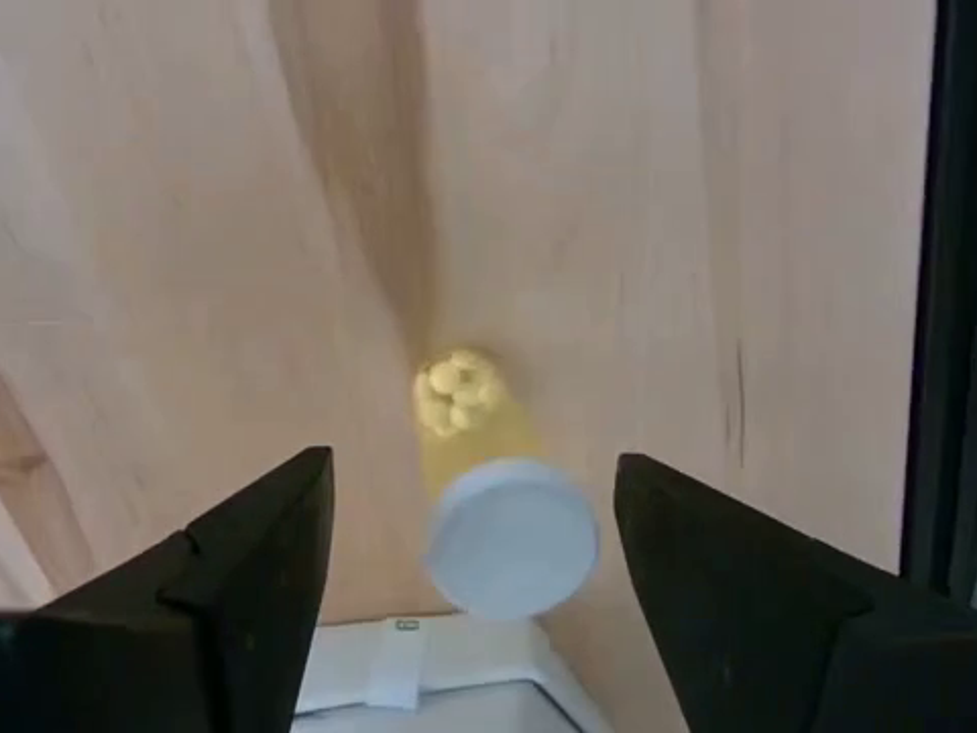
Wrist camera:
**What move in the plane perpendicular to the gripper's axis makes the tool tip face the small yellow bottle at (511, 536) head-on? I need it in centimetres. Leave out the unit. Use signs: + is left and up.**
(-0.3, -0.2)

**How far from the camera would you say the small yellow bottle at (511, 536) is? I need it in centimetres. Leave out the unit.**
10.0

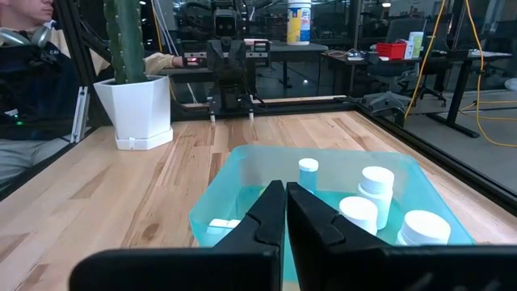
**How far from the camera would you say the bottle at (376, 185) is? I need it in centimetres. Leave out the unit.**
29.2

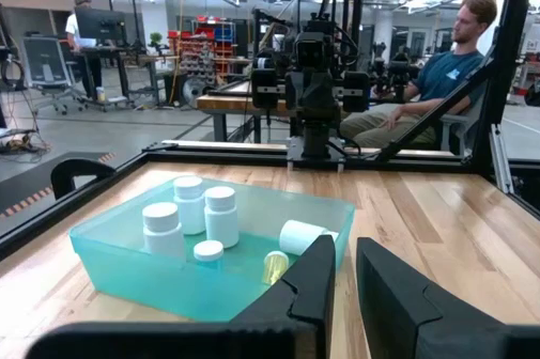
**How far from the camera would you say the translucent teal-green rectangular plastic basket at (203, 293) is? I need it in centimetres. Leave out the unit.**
31.5

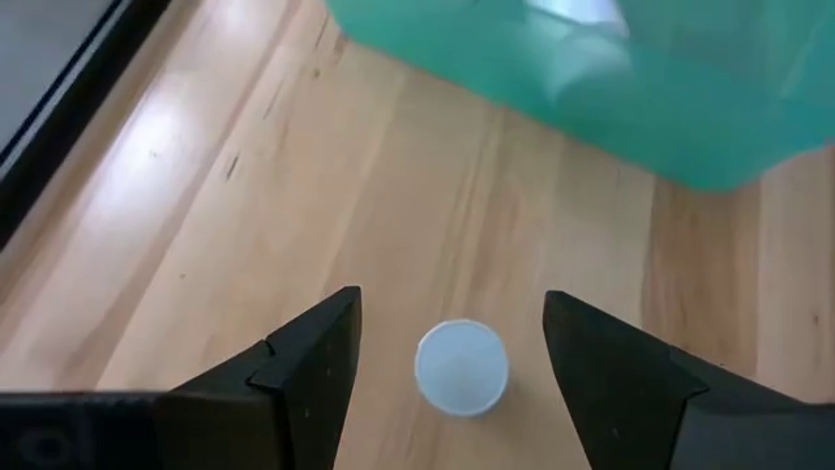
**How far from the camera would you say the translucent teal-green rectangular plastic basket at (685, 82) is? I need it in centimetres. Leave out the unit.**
15.0

